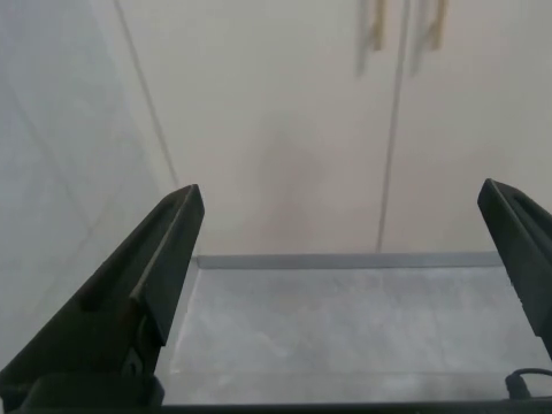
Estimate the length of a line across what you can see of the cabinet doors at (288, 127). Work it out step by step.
True size ≈ 36.6 cm
Edges: (163, 127), (389, 127)
Size in the image = 389 - 163 = 226 px
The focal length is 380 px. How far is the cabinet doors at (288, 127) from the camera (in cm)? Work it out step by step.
Depth = focal length * true size / size in the image = 380 * 36.6 / 226 = 61.5 cm
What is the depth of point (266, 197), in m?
0.697
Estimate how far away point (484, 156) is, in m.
0.656
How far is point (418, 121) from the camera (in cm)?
60.7
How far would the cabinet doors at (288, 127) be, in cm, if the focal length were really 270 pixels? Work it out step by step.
Depth = focal length * true size / size in the image = 270 * 36.6 / 226 = 43.7 cm
